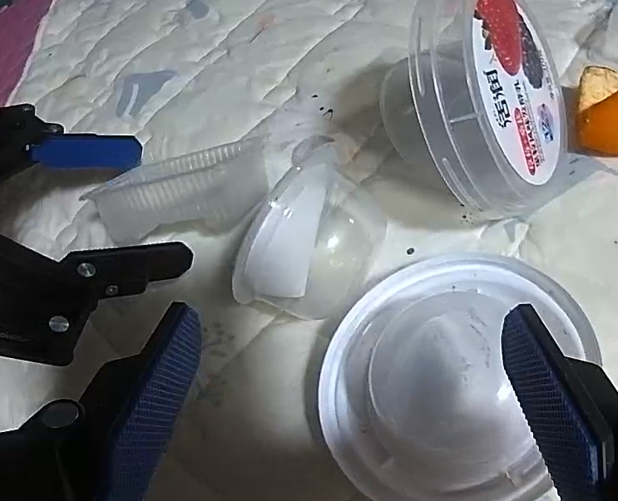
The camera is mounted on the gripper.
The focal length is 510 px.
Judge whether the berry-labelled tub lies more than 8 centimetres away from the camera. yes
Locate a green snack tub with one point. I don't see a green snack tub.
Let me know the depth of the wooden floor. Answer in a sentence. I don't see a wooden floor.
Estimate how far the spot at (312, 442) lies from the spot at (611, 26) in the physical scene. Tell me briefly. Roughly 24.9 centimetres.
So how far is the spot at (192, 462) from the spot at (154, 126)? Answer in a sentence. I get 20.5 centimetres.
